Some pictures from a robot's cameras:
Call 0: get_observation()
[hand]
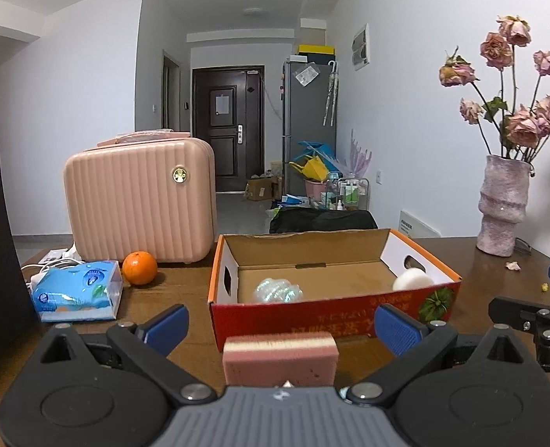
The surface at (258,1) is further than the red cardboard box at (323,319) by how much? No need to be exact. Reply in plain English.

248 cm behind.

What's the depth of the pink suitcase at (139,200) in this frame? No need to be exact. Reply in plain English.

Looks like 48 cm.

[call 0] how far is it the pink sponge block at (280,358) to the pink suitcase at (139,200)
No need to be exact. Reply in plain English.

39 cm

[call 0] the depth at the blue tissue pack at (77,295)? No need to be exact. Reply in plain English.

The camera is 33 cm from the blue tissue pack at (77,295).

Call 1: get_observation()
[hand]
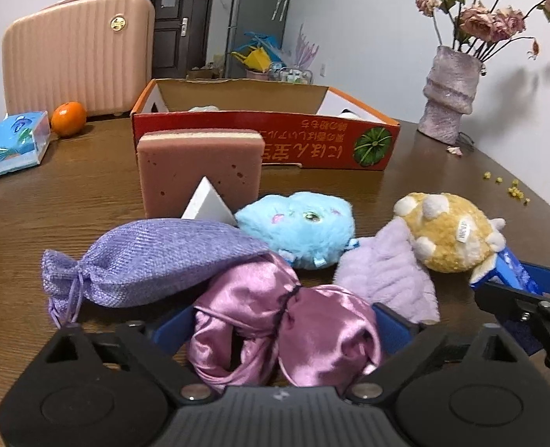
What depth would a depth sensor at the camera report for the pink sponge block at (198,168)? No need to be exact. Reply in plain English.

The camera is 22 cm from the pink sponge block at (198,168).

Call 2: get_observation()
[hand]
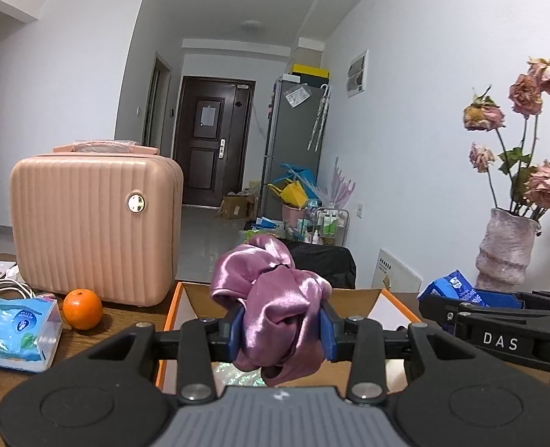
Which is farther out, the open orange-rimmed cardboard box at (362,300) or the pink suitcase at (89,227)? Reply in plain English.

I think the open orange-rimmed cardboard box.

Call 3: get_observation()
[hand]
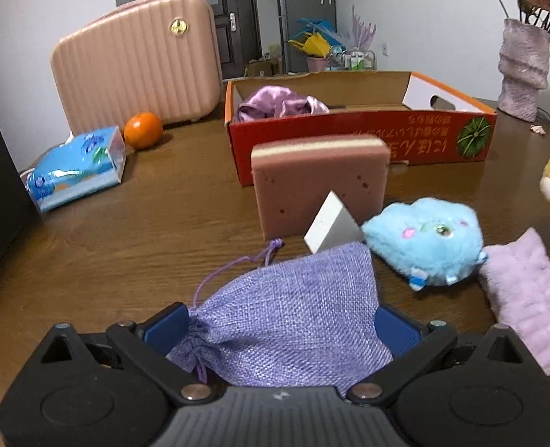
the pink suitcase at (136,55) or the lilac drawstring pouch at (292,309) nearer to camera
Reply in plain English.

Looks like the lilac drawstring pouch.

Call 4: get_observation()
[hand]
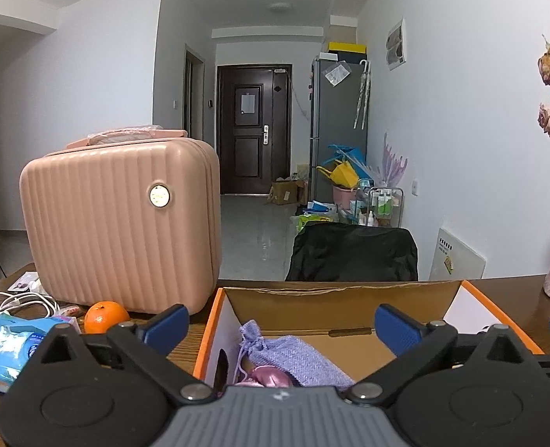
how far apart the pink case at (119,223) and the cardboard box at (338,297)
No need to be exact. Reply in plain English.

About 28 cm.

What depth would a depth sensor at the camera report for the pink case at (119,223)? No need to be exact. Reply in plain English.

Looks like 32 cm.

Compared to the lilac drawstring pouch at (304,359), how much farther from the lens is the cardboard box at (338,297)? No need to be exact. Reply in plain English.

10 cm behind.

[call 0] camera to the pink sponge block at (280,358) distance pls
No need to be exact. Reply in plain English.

Depth: 22 cm.

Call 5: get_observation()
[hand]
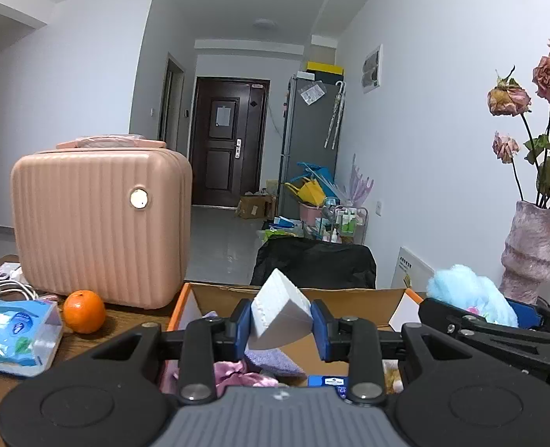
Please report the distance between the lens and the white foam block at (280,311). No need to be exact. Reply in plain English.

12 cm from the camera.

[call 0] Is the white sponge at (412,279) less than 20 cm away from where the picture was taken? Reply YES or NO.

NO.

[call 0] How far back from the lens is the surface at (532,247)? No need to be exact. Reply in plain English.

I'd estimate 61 cm.

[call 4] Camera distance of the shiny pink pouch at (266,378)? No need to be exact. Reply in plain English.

Depth: 20 cm.

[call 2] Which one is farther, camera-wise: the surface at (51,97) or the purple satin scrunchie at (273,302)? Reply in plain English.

The surface at (51,97) is farther.

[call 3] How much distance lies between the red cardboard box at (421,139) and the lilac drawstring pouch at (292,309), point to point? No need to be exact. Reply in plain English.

Roughly 25 cm in a straight line.

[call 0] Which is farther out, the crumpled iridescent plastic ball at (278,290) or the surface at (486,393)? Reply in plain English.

The crumpled iridescent plastic ball at (278,290).

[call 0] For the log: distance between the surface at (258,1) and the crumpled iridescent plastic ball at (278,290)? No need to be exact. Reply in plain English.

The distance is about 369 cm.

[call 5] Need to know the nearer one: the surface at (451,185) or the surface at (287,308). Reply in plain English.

Going with the surface at (287,308).

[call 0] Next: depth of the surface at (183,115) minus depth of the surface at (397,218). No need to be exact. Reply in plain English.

233 cm farther.

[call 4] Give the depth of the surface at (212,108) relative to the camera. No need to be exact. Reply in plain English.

Maybe 420 cm.

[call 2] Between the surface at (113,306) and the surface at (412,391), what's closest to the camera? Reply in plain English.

The surface at (412,391), it seems.

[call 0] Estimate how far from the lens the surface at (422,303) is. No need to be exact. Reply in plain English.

I'd say 32 cm.

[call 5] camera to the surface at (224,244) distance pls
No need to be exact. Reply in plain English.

Somewhere near 311 cm.

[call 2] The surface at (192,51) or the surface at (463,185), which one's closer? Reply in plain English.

Should be the surface at (463,185).

